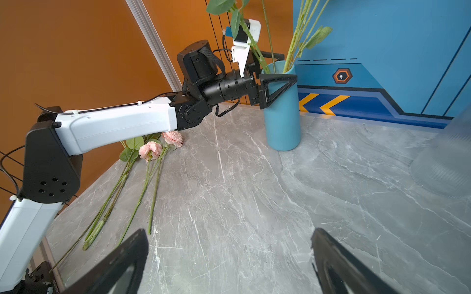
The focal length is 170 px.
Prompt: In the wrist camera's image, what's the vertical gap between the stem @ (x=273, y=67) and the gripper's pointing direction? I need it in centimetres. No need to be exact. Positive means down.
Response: -6

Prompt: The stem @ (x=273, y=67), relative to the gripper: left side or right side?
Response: right

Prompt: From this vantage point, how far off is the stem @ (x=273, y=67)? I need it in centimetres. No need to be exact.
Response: 39

